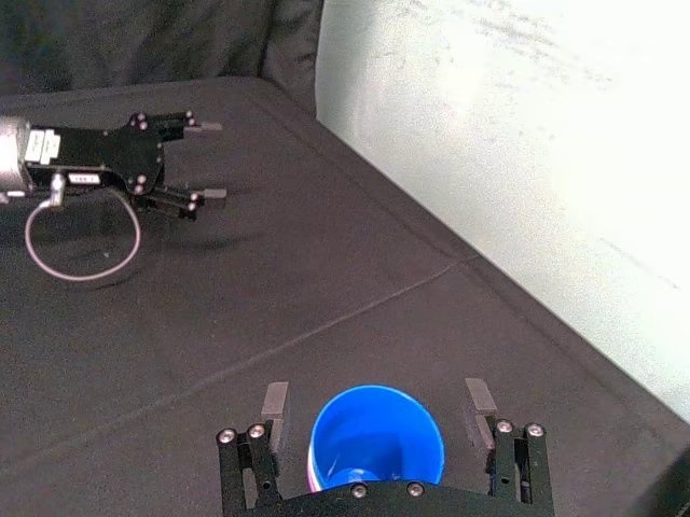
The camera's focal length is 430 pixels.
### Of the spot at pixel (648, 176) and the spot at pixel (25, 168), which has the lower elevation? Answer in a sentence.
It's the spot at pixel (648, 176).

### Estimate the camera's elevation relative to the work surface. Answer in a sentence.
It's 30.1 cm up.

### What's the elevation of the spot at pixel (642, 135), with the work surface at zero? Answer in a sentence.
Its height is 10.3 cm.

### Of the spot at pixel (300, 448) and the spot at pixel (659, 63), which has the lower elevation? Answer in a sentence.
The spot at pixel (300, 448) is lower.

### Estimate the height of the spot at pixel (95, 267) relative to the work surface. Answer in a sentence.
Its height is 0.0 cm.

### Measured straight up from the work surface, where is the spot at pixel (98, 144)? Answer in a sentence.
Its height is 11.7 cm.

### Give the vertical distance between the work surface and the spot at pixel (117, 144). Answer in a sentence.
Its height is 11.6 cm.

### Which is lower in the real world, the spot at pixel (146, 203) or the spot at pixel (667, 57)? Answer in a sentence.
The spot at pixel (146, 203) is lower.

